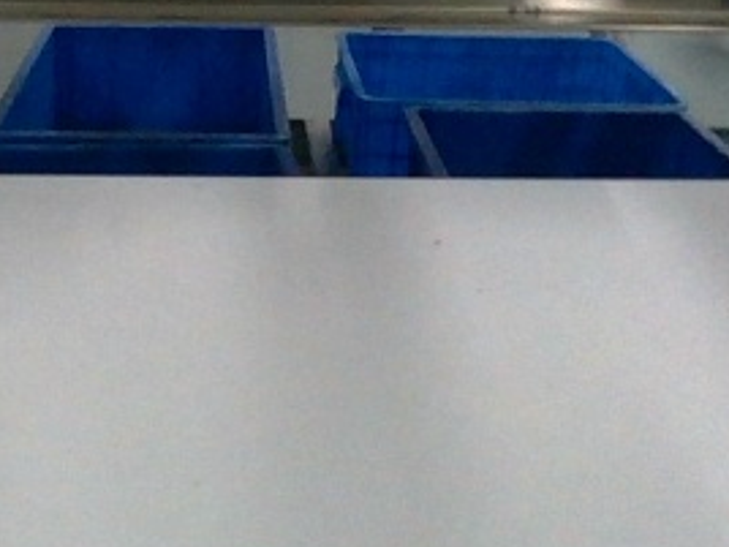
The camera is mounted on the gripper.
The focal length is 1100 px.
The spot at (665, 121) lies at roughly 135.4 centimetres from the camera.
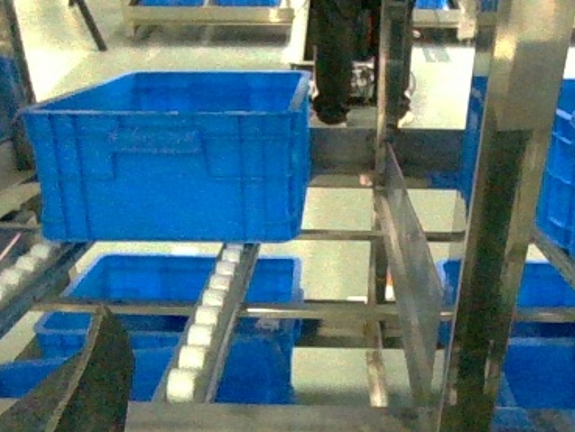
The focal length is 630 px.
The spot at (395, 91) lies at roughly 104.9 centimetres from the camera.
